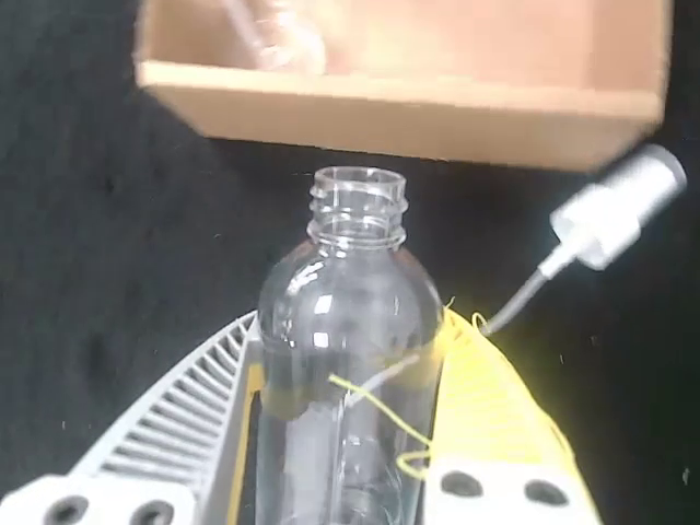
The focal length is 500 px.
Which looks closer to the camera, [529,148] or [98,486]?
[98,486]

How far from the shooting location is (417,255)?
0.660ft

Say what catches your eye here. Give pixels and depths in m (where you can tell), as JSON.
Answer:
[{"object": "cardboard box", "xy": [405, 115], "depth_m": 0.171}, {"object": "uncapped clear bottle", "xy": [354, 219]}]

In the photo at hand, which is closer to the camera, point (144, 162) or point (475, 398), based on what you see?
point (475, 398)

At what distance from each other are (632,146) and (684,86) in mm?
30

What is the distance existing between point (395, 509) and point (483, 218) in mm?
123

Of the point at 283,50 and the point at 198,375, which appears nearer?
the point at 198,375

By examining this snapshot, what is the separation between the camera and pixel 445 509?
7.3 cm

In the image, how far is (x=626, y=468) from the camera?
18.0 cm

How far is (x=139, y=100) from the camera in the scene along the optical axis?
22.6 centimetres

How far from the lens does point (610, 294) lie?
0.622ft

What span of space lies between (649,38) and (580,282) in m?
0.087

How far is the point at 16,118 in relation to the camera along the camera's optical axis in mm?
235

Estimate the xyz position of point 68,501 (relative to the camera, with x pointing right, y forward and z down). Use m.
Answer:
(-0.039, 0.072, 0.036)

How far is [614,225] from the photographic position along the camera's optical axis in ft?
0.602

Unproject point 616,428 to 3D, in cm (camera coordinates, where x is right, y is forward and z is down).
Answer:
(10.3, 18.4, 6.4)

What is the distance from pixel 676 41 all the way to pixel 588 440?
6.26 inches

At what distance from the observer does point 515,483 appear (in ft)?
0.248
